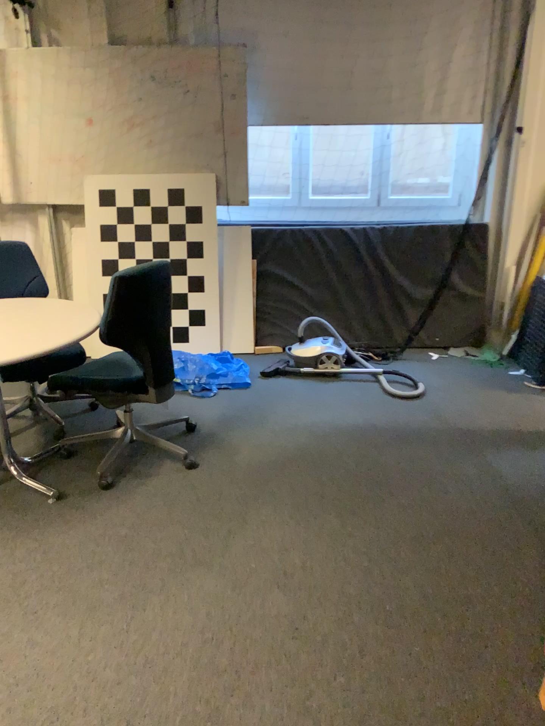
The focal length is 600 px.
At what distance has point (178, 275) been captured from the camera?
167 inches

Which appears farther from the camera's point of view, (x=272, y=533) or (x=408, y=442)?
(x=408, y=442)

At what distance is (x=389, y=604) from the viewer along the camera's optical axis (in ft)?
6.58

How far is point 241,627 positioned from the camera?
1920 millimetres

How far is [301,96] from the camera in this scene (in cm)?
411

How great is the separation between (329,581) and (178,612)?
527 mm

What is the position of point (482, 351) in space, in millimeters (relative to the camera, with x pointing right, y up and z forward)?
(1521, 24, 4332)

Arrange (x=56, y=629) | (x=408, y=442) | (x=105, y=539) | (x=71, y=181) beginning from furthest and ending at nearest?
(x=71, y=181) → (x=408, y=442) → (x=105, y=539) → (x=56, y=629)

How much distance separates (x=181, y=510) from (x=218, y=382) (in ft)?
4.29

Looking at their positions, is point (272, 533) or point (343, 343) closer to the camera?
point (272, 533)

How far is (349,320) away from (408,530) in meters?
2.25

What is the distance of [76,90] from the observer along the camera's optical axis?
409cm

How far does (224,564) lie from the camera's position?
7.22ft

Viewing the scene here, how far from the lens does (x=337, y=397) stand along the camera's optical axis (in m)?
3.62

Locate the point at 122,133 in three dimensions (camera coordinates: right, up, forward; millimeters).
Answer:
(-1029, 1530, 4148)

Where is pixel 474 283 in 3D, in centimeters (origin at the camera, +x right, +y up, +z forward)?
(145, 51, 431)

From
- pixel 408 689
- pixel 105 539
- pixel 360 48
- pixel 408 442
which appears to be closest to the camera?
pixel 408 689

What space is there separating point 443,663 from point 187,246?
3.18 metres

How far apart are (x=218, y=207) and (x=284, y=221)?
53 centimetres

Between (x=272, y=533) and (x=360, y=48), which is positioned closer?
(x=272, y=533)

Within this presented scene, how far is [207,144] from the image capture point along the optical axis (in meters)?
4.13

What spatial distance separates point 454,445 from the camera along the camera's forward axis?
3.04 m

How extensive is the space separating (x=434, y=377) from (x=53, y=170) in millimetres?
3011
